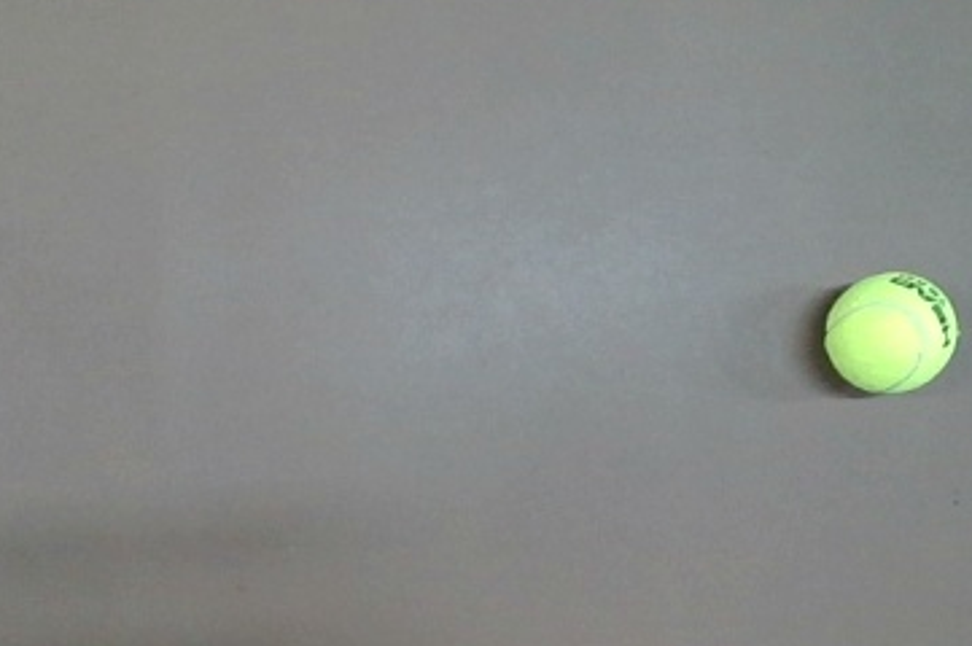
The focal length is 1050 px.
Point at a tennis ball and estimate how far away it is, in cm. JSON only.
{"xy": [892, 329], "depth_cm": 55.7}
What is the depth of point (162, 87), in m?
0.594
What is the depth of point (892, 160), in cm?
59.6
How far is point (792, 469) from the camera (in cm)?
61.5
